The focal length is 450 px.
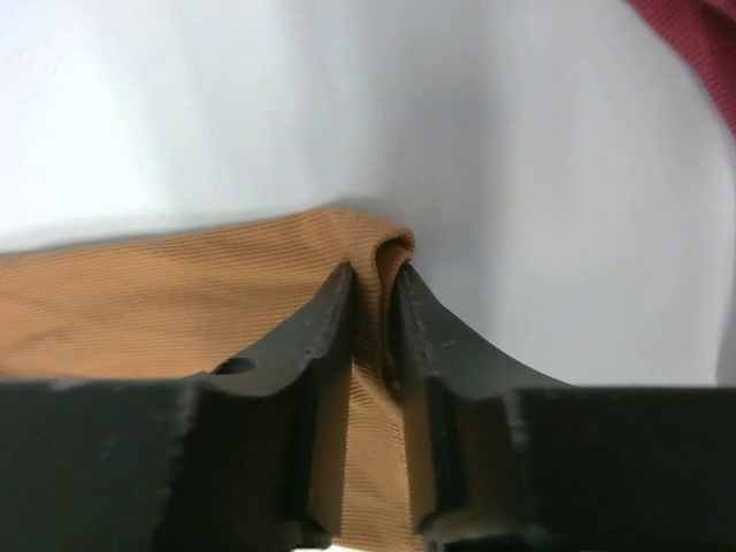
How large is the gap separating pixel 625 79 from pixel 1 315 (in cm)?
26.7

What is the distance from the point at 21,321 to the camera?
20.5 centimetres

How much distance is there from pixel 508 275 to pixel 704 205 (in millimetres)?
57

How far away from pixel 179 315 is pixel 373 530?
4.57 inches

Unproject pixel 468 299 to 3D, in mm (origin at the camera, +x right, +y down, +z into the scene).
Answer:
(33, 7, 154)

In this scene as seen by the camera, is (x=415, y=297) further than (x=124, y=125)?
No

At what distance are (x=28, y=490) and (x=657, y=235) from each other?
15.0 centimetres

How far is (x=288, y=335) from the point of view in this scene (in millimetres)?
92

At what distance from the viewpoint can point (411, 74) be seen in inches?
5.40

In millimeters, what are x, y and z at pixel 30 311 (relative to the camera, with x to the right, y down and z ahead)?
(-156, 15, 202)

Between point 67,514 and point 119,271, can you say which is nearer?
point 67,514

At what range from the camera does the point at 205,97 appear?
0.522 feet

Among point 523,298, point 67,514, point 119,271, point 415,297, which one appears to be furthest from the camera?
point 119,271

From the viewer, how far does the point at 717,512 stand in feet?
0.096

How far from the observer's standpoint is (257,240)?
0.548 ft

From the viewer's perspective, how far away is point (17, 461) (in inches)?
1.25

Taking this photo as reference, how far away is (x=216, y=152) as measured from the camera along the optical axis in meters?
0.164

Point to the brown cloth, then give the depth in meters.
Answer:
[150, 311], 0.186 meters
